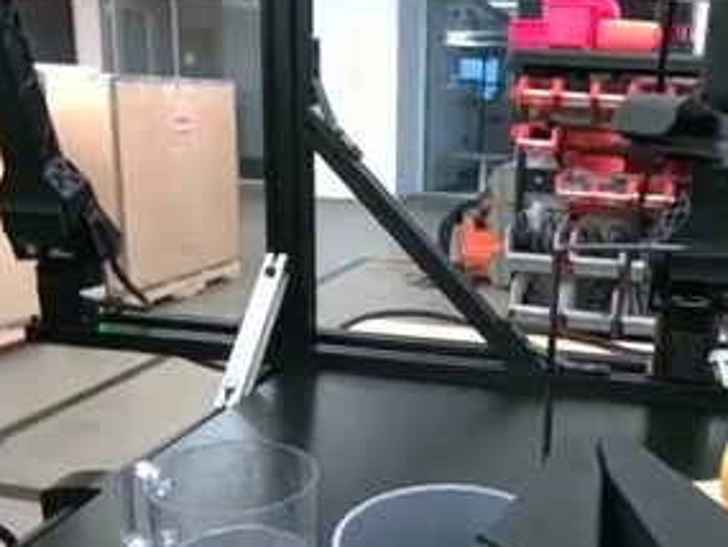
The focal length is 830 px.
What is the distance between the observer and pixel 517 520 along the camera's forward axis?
0.075 m

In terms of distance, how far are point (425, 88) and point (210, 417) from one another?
14.120ft

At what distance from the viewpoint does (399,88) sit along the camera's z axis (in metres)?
4.789

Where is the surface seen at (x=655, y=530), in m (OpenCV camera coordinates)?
(0.027, 0.024, 0.071)

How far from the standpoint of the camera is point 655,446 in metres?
0.583

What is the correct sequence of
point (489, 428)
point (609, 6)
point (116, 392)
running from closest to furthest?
point (489, 428)
point (609, 6)
point (116, 392)

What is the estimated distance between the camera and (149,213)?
3.721 metres

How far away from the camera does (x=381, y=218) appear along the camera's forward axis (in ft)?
2.441

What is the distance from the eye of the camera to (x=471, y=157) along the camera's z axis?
476.3 centimetres

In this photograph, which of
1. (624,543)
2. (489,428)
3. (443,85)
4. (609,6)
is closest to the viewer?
(624,543)

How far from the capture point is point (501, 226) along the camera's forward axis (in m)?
2.423

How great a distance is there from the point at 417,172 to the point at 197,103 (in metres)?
1.466

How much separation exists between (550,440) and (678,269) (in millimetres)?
193

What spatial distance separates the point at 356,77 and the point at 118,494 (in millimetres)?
4466

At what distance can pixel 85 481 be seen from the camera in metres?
0.557

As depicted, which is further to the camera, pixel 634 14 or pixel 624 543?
pixel 634 14

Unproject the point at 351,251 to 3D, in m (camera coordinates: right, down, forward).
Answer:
(-0.038, -0.102, 4.083)

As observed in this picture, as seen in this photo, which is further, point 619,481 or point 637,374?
point 637,374

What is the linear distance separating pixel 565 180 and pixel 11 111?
171.2cm

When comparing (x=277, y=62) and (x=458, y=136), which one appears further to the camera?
(x=458, y=136)

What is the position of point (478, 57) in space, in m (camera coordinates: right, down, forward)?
(0.670, -1.218, 4.673)

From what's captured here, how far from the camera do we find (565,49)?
2.162 meters

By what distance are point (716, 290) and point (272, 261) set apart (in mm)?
393
